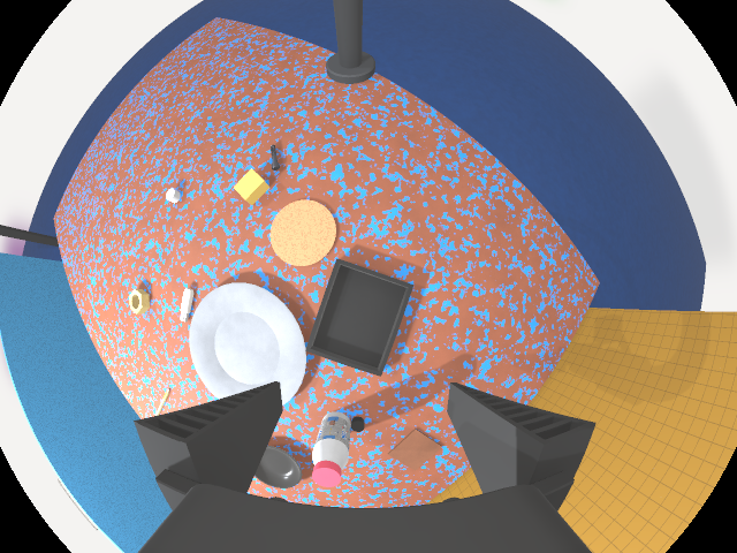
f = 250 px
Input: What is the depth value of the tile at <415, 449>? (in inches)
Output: 12.5 in
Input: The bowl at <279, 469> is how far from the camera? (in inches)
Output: 12.2 in
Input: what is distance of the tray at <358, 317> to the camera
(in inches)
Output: 12.9 in
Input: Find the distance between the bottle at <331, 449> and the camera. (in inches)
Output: 9.0 in
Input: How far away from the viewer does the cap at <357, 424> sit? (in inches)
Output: 12.2 in
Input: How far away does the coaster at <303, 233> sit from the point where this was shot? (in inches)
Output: 13.1 in
